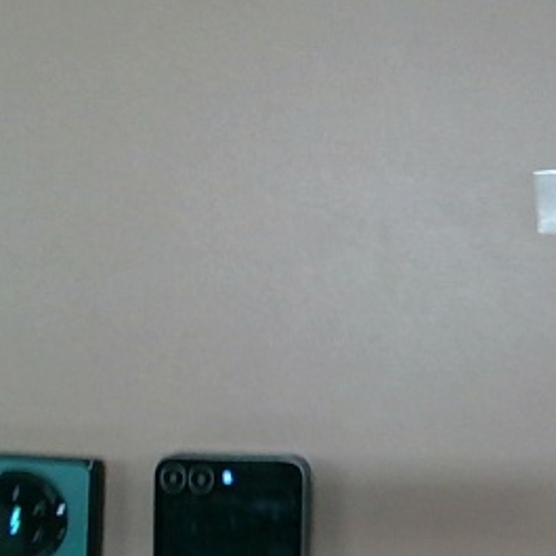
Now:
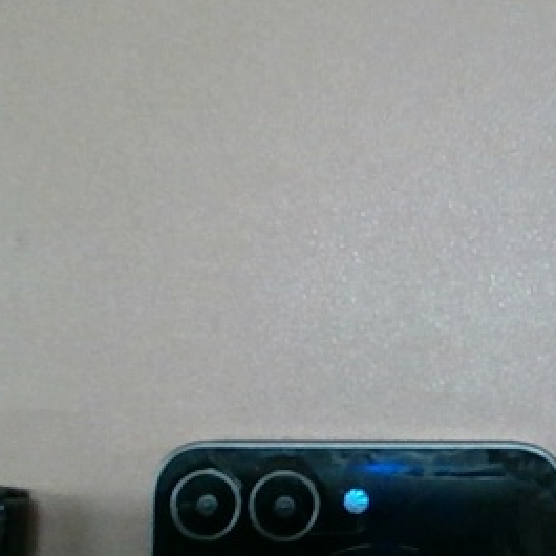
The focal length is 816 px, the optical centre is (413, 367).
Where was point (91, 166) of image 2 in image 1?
[122, 326]
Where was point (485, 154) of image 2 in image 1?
[282, 323]
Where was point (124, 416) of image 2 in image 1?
[139, 428]
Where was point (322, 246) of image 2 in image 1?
[217, 360]
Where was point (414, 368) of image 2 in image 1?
[254, 409]
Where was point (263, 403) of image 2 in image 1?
[195, 423]
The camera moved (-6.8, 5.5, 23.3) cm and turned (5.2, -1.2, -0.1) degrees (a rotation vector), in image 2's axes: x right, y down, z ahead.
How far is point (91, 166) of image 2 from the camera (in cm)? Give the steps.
Same point in image 1: (122, 326)
Lens distortion: small
Corrected for the turn = (122, 326) rotated by (-5.2, 1.2, 0.1) degrees = (141, 400)
Disparity in y = 400 − 166 = 234 px
Pixels from centre = 400 − 367 = 33 px
Depth = (focal length × move down − pixels from centre × move ahead) / disparity = (816 × 5.5 − 33 × 23.3) / 234 = (4488 − 768.9) / 234 = 3719.1 / 234 = 15.9 cm
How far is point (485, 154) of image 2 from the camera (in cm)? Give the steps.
Same point in image 1: (282, 323)
Lens distortion: small
Corrected for the turn = (282, 323) rotated by (-5.2, 1.2, 0.1) degrees = (300, 397)
Disparity in y = 397 − 154 = 243 px
Pixels from centre = 397 − 367 = 30 px
Depth = (focal length × move down − pixels from centre × move ahead) / disparity = (816 × 5.5 − 30 × 23.3) / 243 = (4488 − 699) / 243 = 3789 / 243 = 15.6 cm
